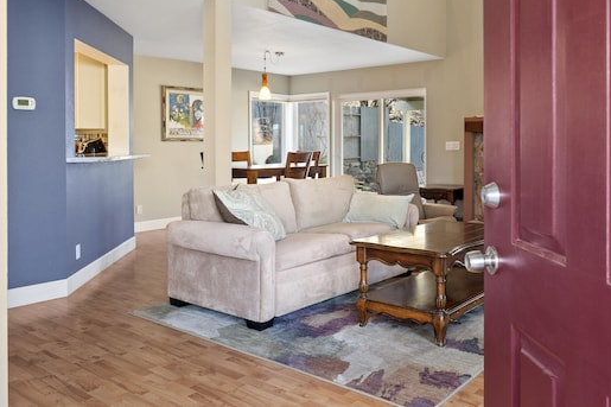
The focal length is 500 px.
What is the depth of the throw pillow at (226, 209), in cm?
351.4
